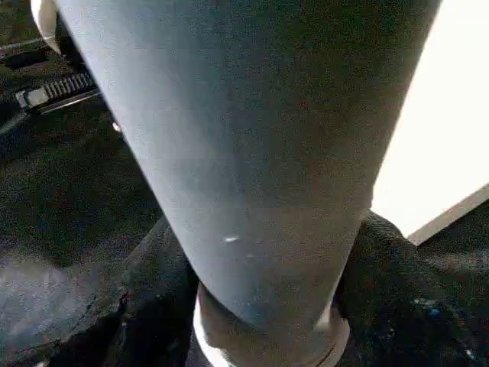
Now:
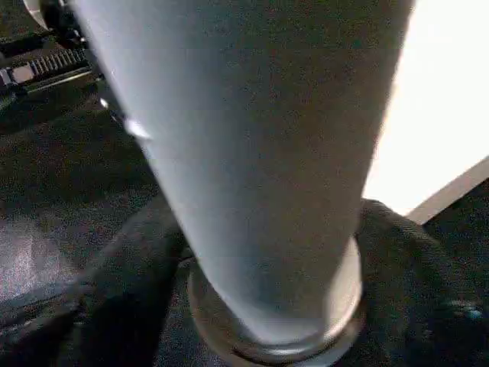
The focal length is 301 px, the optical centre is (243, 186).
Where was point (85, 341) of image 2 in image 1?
on the gripper
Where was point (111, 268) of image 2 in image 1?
on the gripper
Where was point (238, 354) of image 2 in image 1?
out of view
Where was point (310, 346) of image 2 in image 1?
out of view
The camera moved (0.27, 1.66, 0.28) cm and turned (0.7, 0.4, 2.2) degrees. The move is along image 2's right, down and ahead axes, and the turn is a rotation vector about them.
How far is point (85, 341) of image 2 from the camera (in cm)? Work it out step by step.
Same point in image 1: it moves with the camera, so can't triangulate
Estimated depth: about 5.5 cm
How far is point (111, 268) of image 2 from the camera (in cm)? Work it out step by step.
Same point in image 1: it moves with the camera, so can't triangulate
Estimated depth: about 6.8 cm
